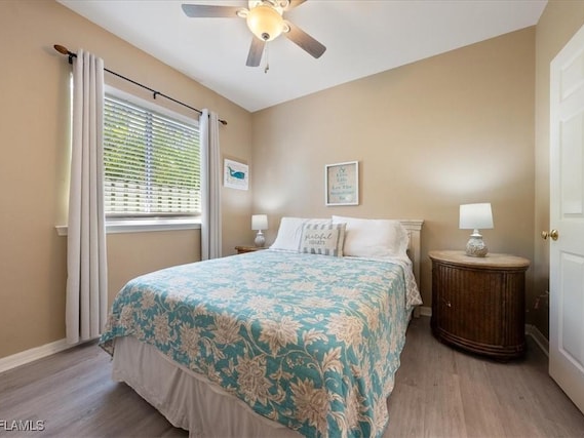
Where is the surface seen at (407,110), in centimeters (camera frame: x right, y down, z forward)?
(129, -120, 257)

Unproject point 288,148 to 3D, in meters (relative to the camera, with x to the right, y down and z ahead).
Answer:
(-0.04, -1.03, 3.46)

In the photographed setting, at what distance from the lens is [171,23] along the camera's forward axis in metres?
2.12

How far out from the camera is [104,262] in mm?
2089

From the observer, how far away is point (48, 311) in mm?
1920

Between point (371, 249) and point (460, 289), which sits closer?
point (460, 289)

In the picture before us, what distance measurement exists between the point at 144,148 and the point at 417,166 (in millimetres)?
2924

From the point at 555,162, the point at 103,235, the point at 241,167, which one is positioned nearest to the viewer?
the point at 555,162

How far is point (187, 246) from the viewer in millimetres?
2909

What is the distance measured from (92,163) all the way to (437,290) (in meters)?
3.07

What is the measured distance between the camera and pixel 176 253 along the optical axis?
2.79m

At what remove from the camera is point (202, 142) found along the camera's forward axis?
3.04m

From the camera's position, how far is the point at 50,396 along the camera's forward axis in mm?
1454

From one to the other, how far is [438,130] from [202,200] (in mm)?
2787

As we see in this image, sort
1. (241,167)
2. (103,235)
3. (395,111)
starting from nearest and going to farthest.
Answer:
1. (103,235)
2. (395,111)
3. (241,167)

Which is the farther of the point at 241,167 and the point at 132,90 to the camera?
the point at 241,167

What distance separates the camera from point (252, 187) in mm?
3841

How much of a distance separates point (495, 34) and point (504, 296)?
2333 mm

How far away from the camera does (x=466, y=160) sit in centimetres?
227

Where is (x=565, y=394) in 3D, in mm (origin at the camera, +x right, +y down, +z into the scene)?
(1587, 1019, 1311)

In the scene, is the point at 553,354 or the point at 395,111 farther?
the point at 395,111

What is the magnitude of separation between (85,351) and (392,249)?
2715 millimetres

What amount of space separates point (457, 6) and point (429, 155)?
1198mm
